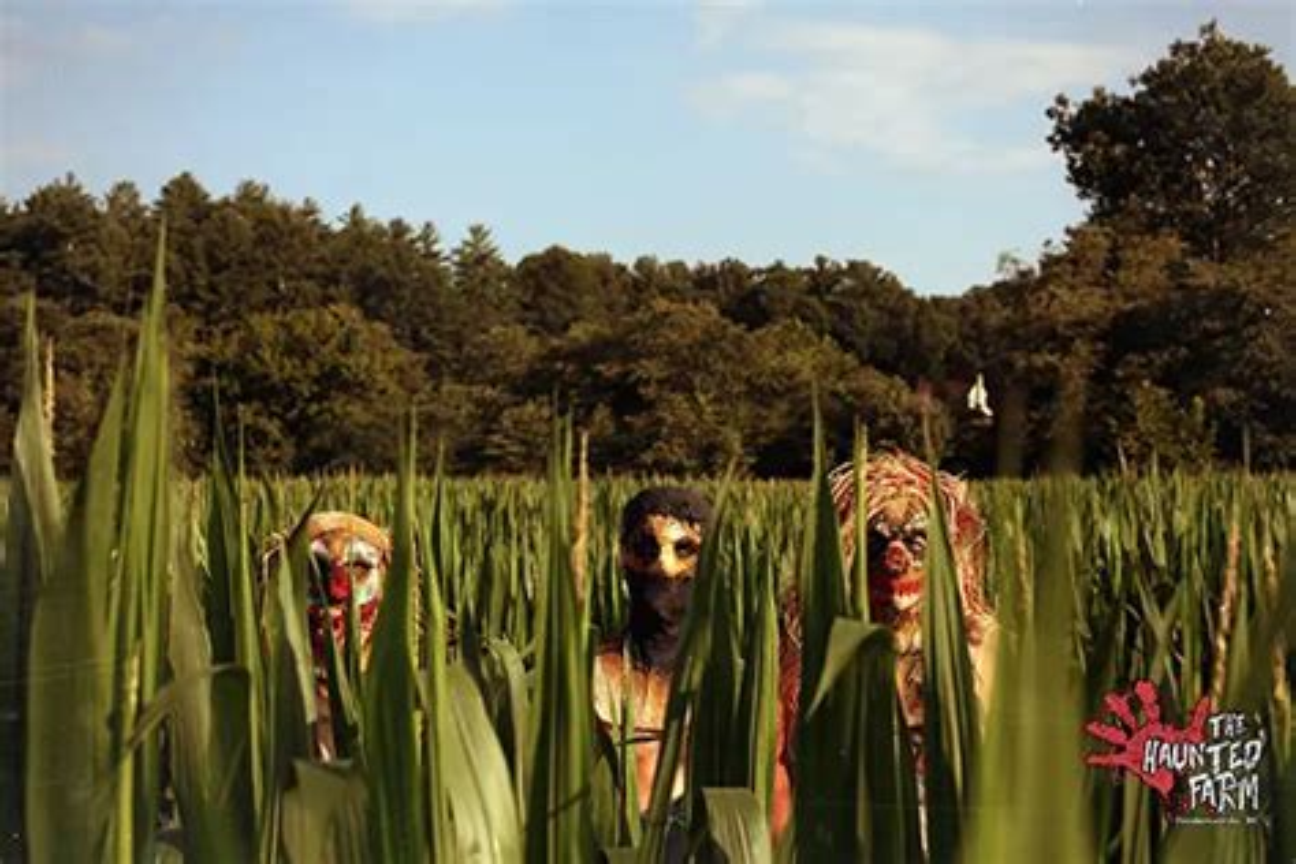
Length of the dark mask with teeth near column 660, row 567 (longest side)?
30 centimeters
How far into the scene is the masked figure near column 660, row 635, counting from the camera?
463 centimeters
